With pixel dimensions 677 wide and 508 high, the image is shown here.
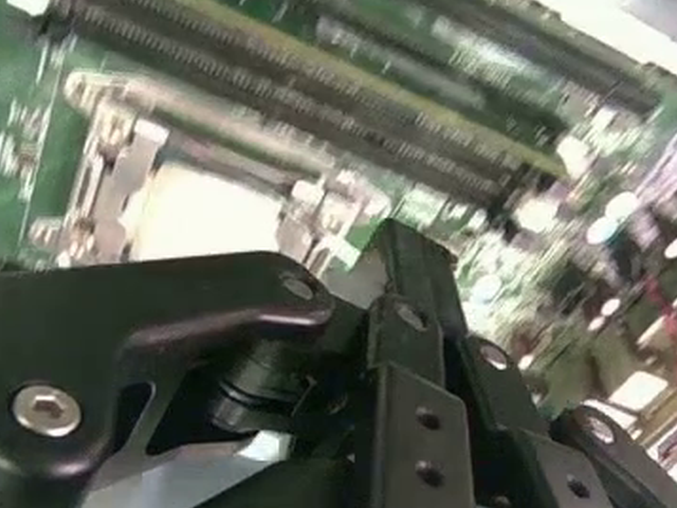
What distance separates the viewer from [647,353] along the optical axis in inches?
10.03

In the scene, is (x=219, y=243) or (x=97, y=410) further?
(x=219, y=243)

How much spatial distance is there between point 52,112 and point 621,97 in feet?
0.539

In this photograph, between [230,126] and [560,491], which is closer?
[560,491]

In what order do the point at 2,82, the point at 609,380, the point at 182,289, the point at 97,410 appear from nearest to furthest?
the point at 97,410 < the point at 182,289 < the point at 2,82 < the point at 609,380

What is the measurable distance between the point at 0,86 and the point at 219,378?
15.6 cm

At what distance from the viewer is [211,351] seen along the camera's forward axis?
10.2cm

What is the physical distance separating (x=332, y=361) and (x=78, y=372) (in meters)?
0.046

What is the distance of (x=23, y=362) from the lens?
77 mm

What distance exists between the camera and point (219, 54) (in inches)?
8.38

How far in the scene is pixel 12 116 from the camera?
228mm

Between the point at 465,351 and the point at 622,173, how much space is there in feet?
0.438

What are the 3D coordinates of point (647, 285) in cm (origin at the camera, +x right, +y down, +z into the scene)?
(9.9, 1.0, 23.7)

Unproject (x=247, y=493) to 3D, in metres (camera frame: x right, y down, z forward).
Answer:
(-0.010, 0.026, 0.080)

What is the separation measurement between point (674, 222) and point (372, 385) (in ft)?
0.596

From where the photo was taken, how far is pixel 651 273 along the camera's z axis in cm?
23.6

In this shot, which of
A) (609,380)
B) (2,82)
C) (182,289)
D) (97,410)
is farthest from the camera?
(609,380)

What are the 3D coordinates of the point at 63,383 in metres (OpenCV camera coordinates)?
(-0.028, 0.013, 0.077)

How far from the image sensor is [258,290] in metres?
0.110

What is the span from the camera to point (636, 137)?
0.745 ft

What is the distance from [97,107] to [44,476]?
17.1 centimetres

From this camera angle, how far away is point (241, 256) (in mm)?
117

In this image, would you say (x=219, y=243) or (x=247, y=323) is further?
(x=219, y=243)
